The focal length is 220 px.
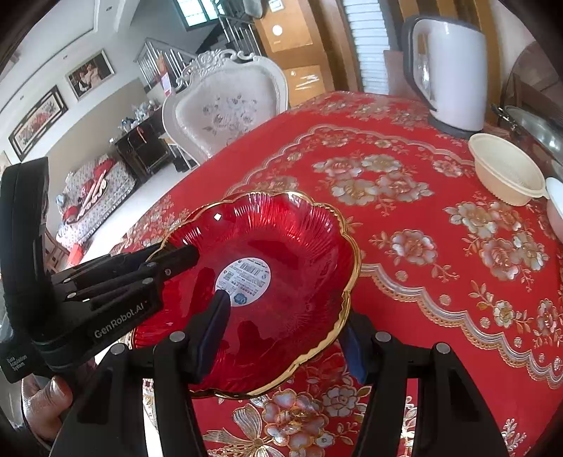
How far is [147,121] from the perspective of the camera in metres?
2.285

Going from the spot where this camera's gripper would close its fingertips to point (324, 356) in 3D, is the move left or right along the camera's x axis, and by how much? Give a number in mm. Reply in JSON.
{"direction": "right", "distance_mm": 34}

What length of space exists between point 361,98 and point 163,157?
301.9 cm

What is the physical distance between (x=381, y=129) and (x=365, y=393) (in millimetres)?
412

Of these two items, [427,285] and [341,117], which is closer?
[427,285]

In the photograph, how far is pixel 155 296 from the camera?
0.317ft

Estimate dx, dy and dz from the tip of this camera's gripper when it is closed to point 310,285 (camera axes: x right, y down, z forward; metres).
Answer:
(0.020, -0.004, 0.014)

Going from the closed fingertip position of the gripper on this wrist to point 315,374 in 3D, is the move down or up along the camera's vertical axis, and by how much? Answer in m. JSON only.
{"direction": "down", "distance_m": 0.068}

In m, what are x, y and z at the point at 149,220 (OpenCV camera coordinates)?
(-0.248, -0.035, 0.363)

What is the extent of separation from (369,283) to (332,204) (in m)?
0.111

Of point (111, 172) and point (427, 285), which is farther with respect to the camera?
point (111, 172)

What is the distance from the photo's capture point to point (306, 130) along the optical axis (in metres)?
0.408

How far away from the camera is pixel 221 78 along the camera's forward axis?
0.605 meters

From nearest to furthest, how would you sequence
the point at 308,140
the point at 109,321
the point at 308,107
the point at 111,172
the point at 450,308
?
1. the point at 109,321
2. the point at 450,308
3. the point at 308,140
4. the point at 308,107
5. the point at 111,172

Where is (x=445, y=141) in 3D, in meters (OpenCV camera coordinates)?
(0.298, -0.175, 0.276)

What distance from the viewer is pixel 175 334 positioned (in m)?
0.076

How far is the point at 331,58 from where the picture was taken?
2.421 ft

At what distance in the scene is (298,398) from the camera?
0.133 metres

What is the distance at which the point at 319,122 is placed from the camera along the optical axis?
0.422m

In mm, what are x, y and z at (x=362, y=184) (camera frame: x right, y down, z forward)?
(106, -69, 258)

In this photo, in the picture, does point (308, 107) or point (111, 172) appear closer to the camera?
point (308, 107)

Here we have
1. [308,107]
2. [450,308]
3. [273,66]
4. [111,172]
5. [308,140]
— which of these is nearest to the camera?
[450,308]

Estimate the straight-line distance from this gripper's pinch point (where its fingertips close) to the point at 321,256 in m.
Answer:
0.040

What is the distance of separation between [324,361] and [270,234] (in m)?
0.113

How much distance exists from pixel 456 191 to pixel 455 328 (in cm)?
17.7

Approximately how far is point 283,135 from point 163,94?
9.975 feet

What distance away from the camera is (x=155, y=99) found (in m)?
2.486
